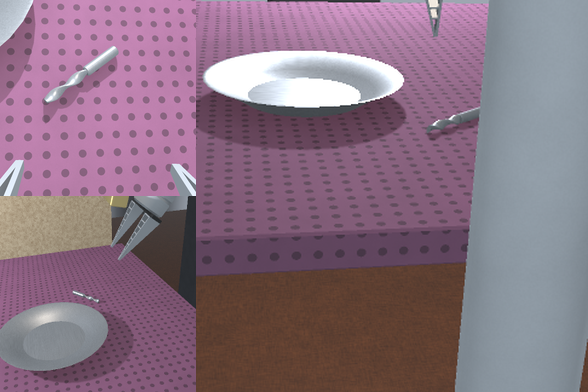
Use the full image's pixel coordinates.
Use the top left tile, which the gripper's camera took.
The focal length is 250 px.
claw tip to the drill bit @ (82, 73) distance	121 mm
